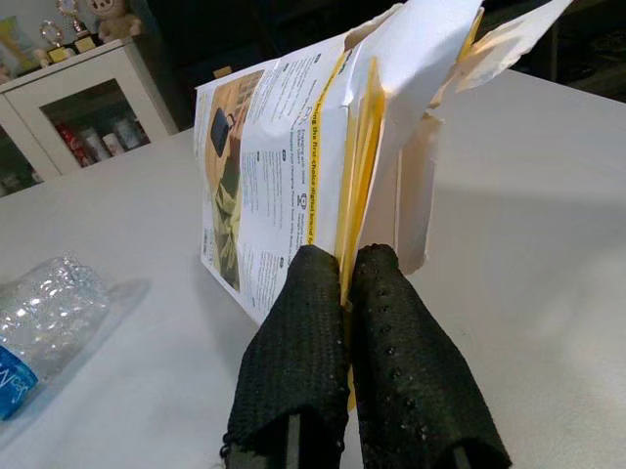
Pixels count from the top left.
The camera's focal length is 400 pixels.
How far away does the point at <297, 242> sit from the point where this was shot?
0.138 meters.
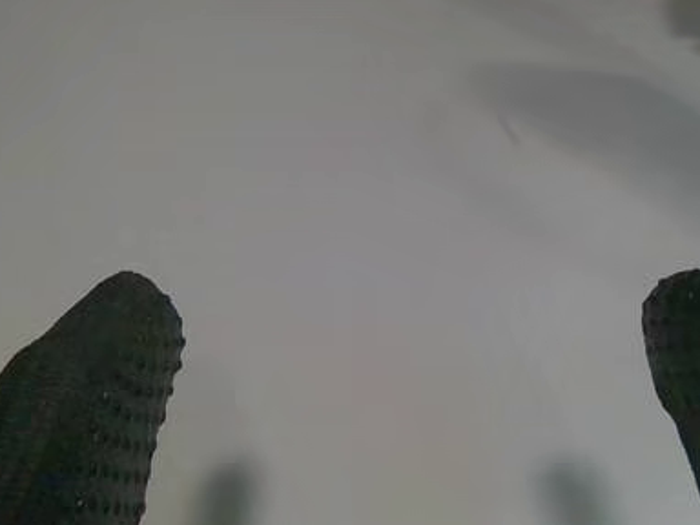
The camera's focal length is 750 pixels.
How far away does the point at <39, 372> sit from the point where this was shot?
0.073 meters.
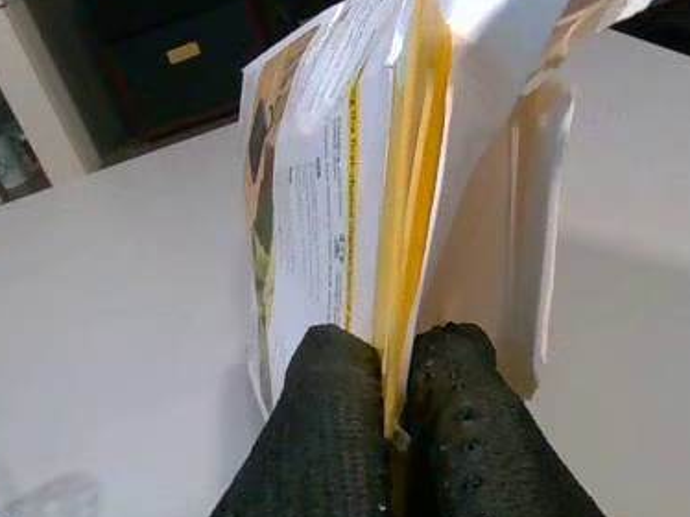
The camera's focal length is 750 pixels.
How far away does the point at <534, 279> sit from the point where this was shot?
0.122 meters.
